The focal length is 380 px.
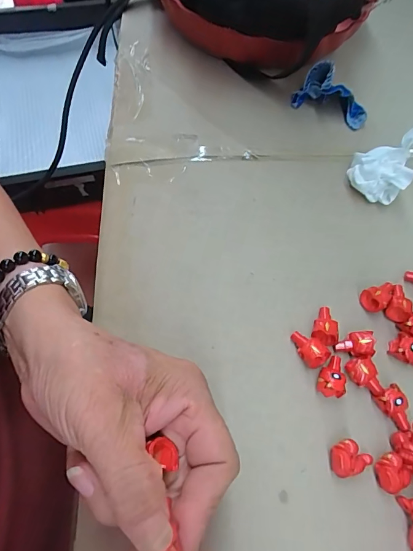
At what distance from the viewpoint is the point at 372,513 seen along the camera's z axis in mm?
212

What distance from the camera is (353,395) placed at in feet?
0.79

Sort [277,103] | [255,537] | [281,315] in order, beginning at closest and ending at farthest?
1. [255,537]
2. [281,315]
3. [277,103]

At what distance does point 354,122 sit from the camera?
0.36 m

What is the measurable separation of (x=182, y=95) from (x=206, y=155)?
0.08m

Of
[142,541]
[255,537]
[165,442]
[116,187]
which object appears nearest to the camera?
[142,541]

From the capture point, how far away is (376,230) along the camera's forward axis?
30.2 centimetres

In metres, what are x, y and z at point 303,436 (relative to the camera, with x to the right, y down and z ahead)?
(0.058, 0.096, 0.228)

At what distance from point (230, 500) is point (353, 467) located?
7.1 centimetres

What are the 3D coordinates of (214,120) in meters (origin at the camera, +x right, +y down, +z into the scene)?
(0.007, -0.144, 0.353)

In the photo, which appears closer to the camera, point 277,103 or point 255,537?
point 255,537

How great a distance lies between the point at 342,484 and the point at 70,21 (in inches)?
33.81

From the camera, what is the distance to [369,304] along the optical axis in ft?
0.87

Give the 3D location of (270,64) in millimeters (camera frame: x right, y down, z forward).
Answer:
(64, -213, 382)

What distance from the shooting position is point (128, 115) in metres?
0.35

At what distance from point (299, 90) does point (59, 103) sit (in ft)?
1.88

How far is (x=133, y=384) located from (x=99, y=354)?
0.84 inches

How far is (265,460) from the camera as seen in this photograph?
0.724 feet

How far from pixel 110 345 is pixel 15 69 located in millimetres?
797

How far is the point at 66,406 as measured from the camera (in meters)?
0.16

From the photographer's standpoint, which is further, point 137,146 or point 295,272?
point 137,146

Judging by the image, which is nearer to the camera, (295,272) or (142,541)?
(142,541)

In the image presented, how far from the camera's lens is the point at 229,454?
0.567 feet
